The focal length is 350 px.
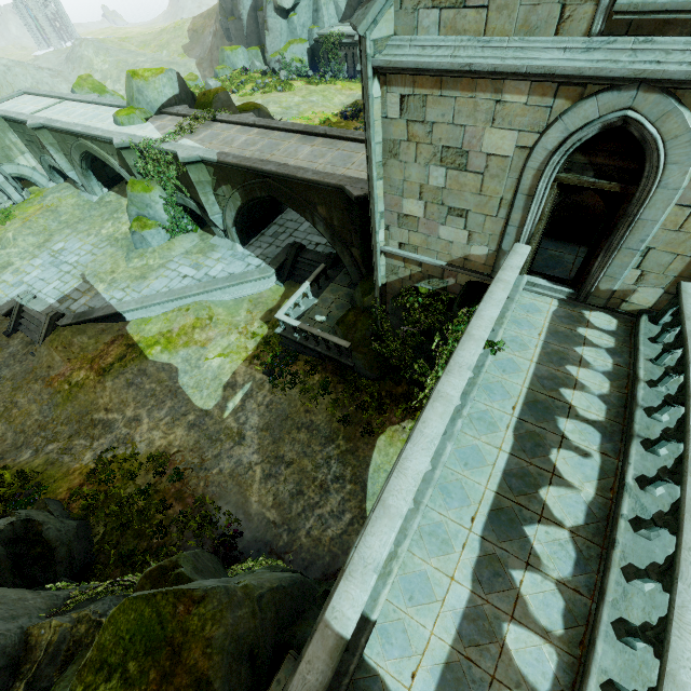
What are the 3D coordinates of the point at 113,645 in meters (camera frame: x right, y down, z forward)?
(-3.18, 4.12, 4.75)

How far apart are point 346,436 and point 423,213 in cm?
823

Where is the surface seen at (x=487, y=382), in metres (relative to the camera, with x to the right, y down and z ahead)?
(2.83, 0.74, 6.89)

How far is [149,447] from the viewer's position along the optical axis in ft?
45.9

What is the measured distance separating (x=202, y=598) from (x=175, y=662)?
721 millimetres

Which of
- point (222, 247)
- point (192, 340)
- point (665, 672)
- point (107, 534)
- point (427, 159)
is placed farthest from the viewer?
point (222, 247)

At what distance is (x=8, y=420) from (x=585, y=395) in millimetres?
22030

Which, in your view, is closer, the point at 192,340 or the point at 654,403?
the point at 654,403

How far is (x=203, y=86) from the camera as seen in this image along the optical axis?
125ft

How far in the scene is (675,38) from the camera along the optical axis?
16.1 feet

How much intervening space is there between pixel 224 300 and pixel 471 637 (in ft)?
56.0

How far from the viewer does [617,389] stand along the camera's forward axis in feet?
21.7

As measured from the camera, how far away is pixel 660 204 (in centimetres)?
618

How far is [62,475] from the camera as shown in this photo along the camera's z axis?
13.5 m

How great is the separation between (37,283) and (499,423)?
24.9 m

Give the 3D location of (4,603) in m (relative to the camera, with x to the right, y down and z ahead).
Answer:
(-6.63, 5.01, 6.72)

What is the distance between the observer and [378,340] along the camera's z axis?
13719 millimetres

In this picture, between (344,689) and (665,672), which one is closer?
(665,672)

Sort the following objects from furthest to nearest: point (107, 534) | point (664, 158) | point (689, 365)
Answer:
point (107, 534) → point (664, 158) → point (689, 365)

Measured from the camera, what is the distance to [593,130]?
596 cm

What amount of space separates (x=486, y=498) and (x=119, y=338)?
60.0 feet

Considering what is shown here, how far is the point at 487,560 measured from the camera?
17.0 feet

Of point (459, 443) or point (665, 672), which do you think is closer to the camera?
point (665, 672)
